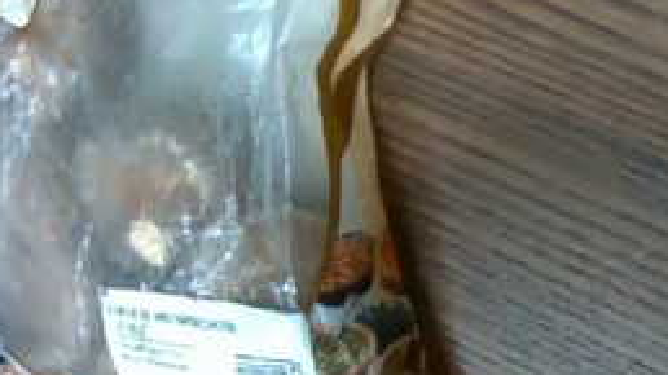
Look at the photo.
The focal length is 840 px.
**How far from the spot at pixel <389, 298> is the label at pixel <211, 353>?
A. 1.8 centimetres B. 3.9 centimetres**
B

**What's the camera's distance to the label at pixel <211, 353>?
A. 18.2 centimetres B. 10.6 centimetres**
A

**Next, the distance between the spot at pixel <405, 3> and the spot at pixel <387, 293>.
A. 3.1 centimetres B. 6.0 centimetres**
B

